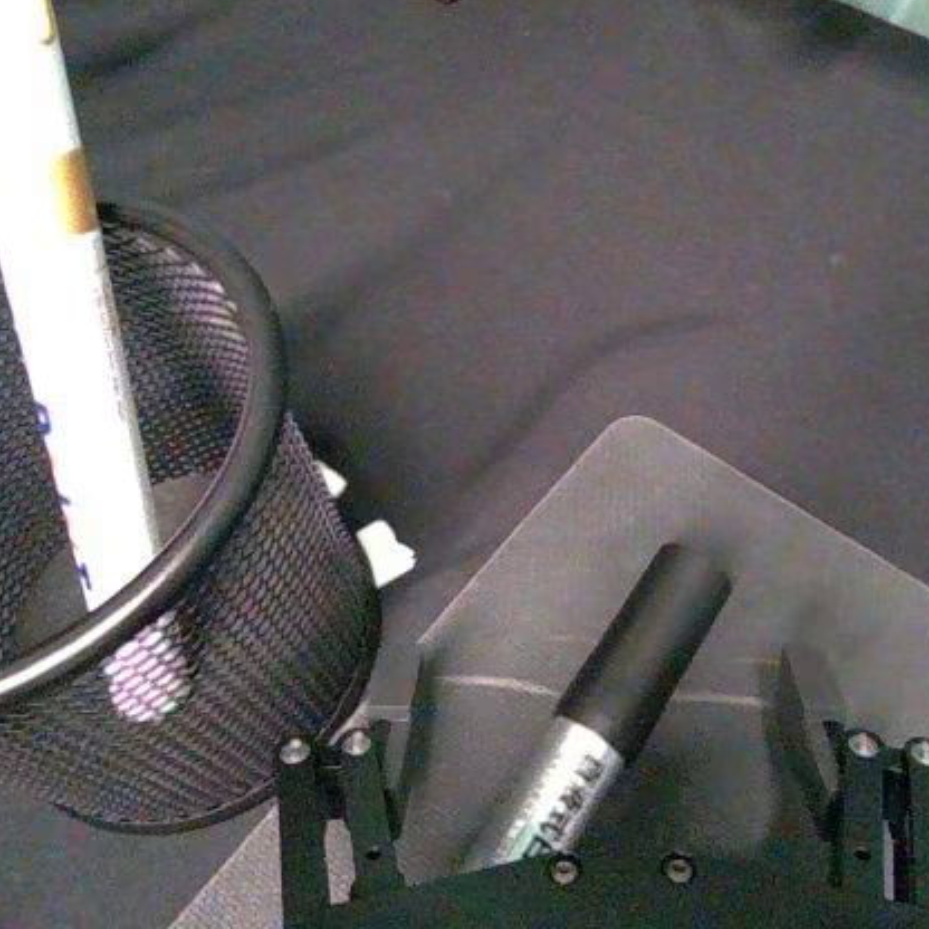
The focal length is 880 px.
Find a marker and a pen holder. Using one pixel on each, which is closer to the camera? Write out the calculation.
Marker: pixel (613, 702), depth ≈ 17.8 cm
Pen holder: pixel (235, 597), depth ≈ 13.1 cm
Compare the depths: 13.1 < 17.8
Closer: pen holder
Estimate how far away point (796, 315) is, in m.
0.262
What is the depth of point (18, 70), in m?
0.124
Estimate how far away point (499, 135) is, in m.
0.309
